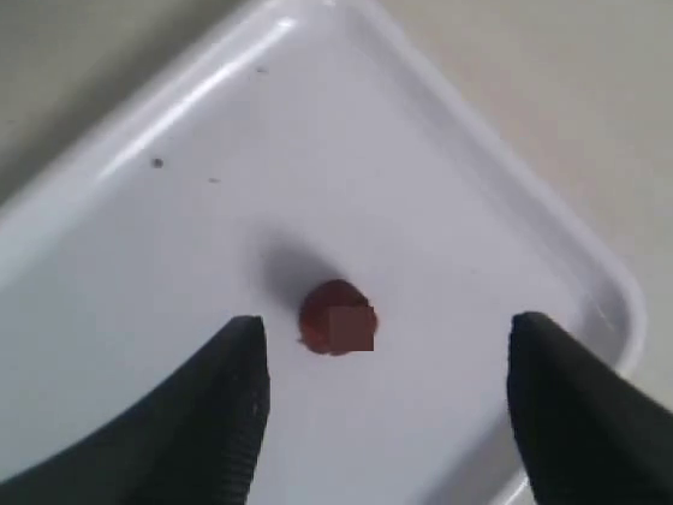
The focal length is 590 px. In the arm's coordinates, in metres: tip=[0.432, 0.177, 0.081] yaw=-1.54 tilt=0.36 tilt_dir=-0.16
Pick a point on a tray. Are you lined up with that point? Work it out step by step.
Tray: pixel (301, 153)
Going straight down, the gripper lands at: (364, 287)
Offset right in the picture ≈ -0.024 m
Offset up in the picture ≈ 0.048 m
Picture right, in the arm's axes = (cos(yaw), sin(yaw)) = (cos(-1.54), sin(-1.54)) = (0.031, -1.000)
Picture up, in the arm's axes = (-sin(yaw), cos(yaw)) = (1.000, 0.031)
Move = offset right × picture right + offset up × picture up = -0.024 × (0.031, -1.000) + 0.048 × (1.000, 0.031) = (0.047, 0.025) m
New position = tip + move = (0.432, 0.177) + (0.047, 0.025) = (0.479, 0.202) m
Length of the move = √(0.047² + 0.025²) = 0.053 m
Lined up (within 0.02 m)? 0.053 ≥ 0.02, so no
